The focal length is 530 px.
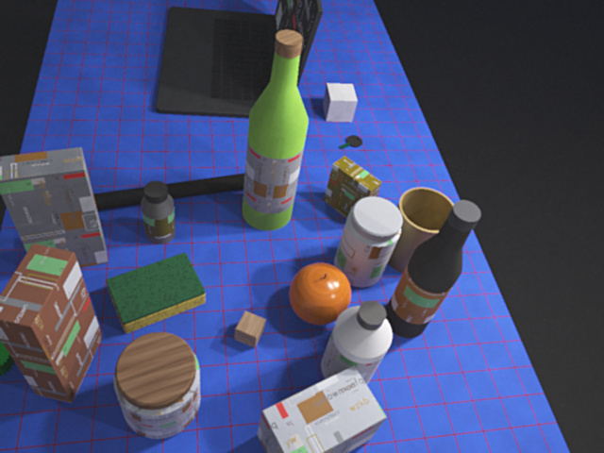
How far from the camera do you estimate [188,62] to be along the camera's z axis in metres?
1.017

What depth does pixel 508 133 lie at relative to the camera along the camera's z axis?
2.384 meters

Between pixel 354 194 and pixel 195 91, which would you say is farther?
pixel 195 91

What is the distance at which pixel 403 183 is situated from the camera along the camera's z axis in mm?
907

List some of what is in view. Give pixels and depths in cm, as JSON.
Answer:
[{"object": "block", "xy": [339, 102], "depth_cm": 95.1}, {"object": "jar", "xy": [158, 384], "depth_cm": 53.7}, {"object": "bottle", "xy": [158, 213], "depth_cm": 71.2}, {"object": "box", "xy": [49, 322], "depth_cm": 50.4}]

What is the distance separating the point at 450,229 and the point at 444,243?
0.075 feet

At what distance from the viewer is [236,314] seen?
2.324 feet

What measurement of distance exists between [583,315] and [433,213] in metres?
1.314

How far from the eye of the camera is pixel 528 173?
2.233 metres

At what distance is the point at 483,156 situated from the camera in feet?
7.426

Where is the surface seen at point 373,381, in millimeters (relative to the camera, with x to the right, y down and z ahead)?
(90, 196, 675)

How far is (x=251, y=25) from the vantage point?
1.127 meters

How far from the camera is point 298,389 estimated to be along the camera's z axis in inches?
25.81

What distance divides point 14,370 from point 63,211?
19.3cm

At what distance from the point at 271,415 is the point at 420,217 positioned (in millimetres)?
389

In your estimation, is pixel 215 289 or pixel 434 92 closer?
pixel 215 289

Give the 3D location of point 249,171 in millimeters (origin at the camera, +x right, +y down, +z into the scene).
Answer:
(-71, -75, 729)

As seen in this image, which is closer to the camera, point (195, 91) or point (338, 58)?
point (195, 91)
